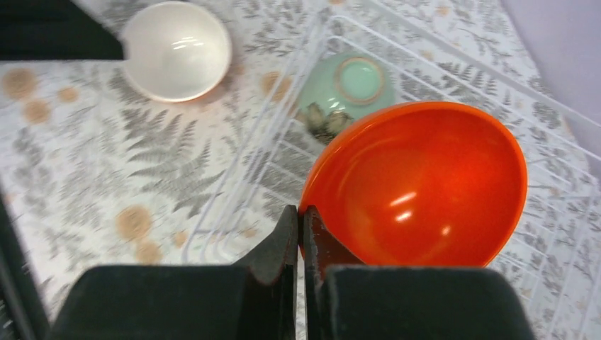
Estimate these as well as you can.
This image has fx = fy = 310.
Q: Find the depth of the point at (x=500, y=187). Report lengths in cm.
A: Around 15.6 centimeters.
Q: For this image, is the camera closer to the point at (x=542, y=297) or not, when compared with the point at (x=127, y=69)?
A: No
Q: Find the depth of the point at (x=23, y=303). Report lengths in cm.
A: Somewhere near 32.8 centimeters.
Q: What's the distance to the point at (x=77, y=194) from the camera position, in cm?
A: About 35.0 centimeters from the camera.
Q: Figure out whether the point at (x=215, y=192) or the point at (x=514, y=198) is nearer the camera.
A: The point at (x=514, y=198) is closer.
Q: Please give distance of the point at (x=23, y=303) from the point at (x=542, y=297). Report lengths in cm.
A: I get 62.0 centimeters.
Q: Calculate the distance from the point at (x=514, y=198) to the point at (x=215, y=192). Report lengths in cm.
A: roughly 30.3 centimeters
